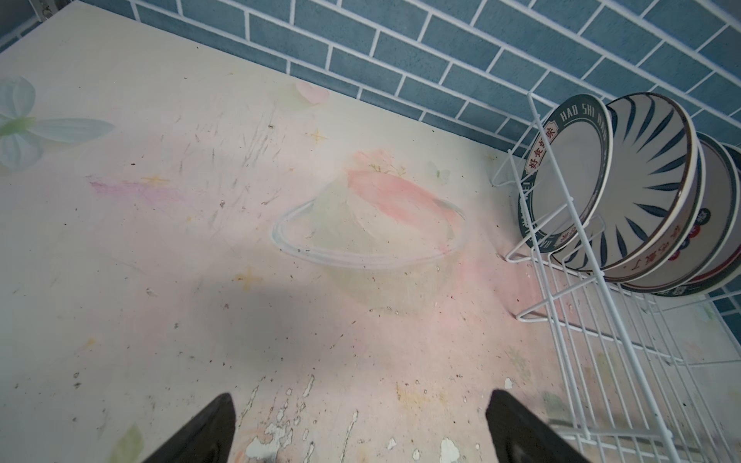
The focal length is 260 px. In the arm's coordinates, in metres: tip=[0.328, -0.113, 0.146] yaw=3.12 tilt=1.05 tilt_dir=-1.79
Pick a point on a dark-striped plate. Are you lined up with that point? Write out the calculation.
Dark-striped plate: pixel (649, 172)
Spot straight below the gripper: (299, 416)
Error right in the picture ≈ 0.349 m
Error up in the picture ≈ 0.224 m
Picture right, in the arm's axes = (cos(yaw), sin(yaw)) = (cos(3.12), sin(3.12)) = (-1.000, 0.022)
Picture up, in the arm's axes = (-sin(yaw), cos(yaw)) = (-0.022, -1.000)
Move = error right × picture right + error up × picture up = 0.349 × (-1.000, 0.022) + 0.224 × (-0.022, -1.000) = (-0.354, -0.216) m
Target = tip + move = (0.328, -0.113) + (-0.354, -0.216) = (-0.026, -0.329) m
Length of the move = √((-0.354)² + (-0.216)²) = 0.415 m
Lined up (within 0.02 m)? 0.415 ≥ 0.02, so no
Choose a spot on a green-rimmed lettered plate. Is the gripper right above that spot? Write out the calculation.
Green-rimmed lettered plate: pixel (581, 158)
Spot straight below the gripper: (299, 416)
Error right in the picture ≈ 0.277 m
Error up in the picture ≈ 0.238 m
Picture right, in the arm's axes = (cos(yaw), sin(yaw)) = (cos(3.12), sin(3.12)) = (-1.000, 0.022)
Picture up, in the arm's axes = (-sin(yaw), cos(yaw)) = (-0.022, -1.000)
Move = error right × picture right + error up × picture up = 0.277 × (-1.000, 0.022) + 0.238 × (-0.022, -1.000) = (-0.282, -0.232) m
Target = tip + move = (0.328, -0.113) + (-0.282, -0.232) = (0.046, -0.345) m
Length of the move = √((-0.282)² + (-0.232)²) = 0.365 m
Lined up (within 0.02 m)? 0.365 ≥ 0.02, so no
